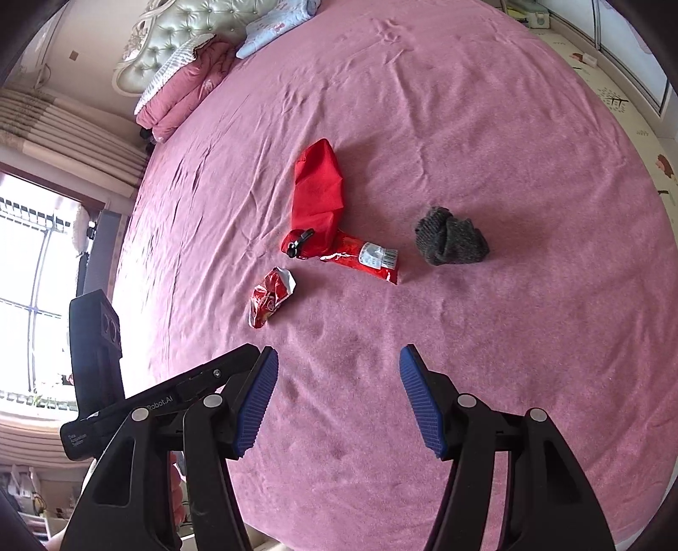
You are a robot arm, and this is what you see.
The depth of point x=390, y=205 exceeds that of point x=435, y=464 by 9.7 cm.
Seen from the camera, point x=496, y=156 lies at a depth of 24.9 cm.
Taking depth into account, point x=211, y=436 and point x=390, y=205 are 31.0 cm apart.
From the viewpoint of this photo, point x=532, y=345 is 19.6 cm away.
Measured from the camera, point x=548, y=298 is 19.7 cm away.
The camera's distance to point x=162, y=241 comes out to 70.8 cm.
